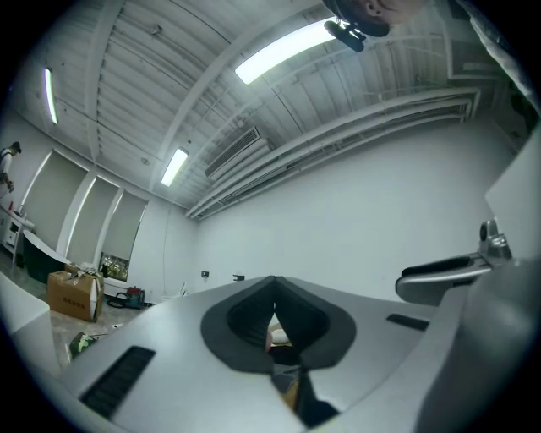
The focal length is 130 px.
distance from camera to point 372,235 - 1.0 m
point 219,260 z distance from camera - 2.2 m
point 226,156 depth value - 1.7 m
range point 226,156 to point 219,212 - 1.5 m
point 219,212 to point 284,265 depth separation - 1.4 m
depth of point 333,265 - 1.1 m
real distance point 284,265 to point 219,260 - 1.4 m
